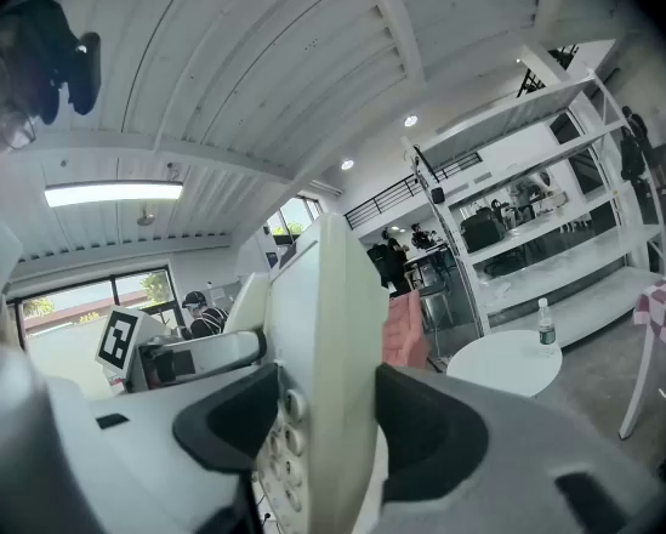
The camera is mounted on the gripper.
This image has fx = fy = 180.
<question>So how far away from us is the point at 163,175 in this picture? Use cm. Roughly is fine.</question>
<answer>133 cm</answer>
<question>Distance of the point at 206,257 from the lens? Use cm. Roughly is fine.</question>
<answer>287 cm</answer>
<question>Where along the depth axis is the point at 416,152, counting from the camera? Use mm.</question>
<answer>1131 mm</answer>
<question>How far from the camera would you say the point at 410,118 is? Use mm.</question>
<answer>5228 mm</answer>
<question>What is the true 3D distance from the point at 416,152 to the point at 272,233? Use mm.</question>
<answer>4265 mm</answer>
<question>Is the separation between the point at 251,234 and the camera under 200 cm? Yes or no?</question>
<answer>no</answer>
